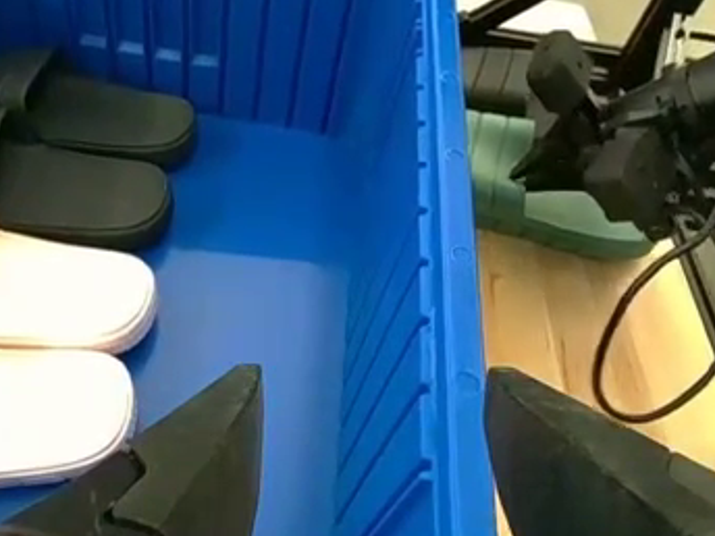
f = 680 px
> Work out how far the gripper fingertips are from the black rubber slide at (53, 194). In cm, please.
44.0
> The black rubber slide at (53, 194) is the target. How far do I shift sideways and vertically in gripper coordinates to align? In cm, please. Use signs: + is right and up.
(-20.4, -5.6)
